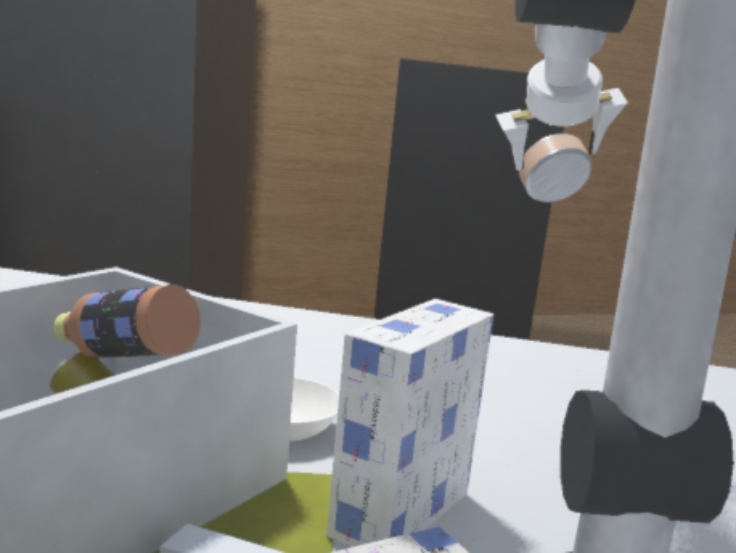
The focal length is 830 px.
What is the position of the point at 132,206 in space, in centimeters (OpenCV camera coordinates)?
(-68.9, -20.0, 248.4)

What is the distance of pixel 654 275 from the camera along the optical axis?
0.572m

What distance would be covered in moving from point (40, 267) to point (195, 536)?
2082mm

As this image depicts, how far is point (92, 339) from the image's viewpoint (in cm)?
78.8

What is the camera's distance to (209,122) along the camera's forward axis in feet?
8.315

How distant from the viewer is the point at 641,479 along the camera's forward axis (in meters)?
0.575

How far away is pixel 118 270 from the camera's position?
937 mm

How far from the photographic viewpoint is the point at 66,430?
1.982ft

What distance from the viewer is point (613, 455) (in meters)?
0.574

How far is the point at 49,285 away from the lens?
86.9cm

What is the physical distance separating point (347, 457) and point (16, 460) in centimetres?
27.3

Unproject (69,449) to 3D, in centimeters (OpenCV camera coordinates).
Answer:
(-21.9, 12.8, 61.0)
